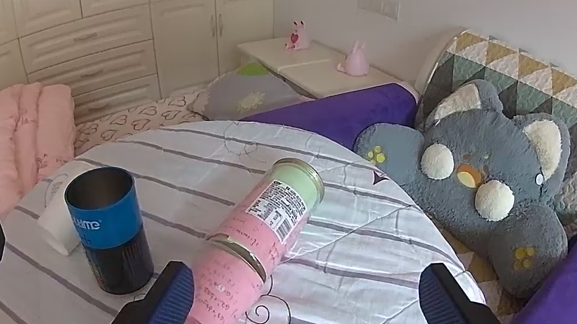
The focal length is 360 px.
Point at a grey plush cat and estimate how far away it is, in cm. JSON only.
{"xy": [485, 172], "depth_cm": 74.1}
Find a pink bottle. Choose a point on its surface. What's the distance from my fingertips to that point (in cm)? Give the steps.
Where the fingertips would meet: at (307, 273), depth ≈ 12.9 cm
Pink bottle: at (242, 253), depth ≈ 27.9 cm
Forward = object depth - fingertip depth = 27.9 - 12.9 = 15.0 cm
Right of the fingertips ≈ -5.1 cm
Down from the fingertips ≈ 2.6 cm
Straight-line distance = √(forward² + right² + down²) = √(15.0² + (-5.1)² + 2.6²) = 16.1 cm
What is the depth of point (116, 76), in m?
1.785
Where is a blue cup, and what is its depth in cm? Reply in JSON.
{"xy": [104, 219], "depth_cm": 24.7}
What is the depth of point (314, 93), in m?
1.300
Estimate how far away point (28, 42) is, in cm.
137.5
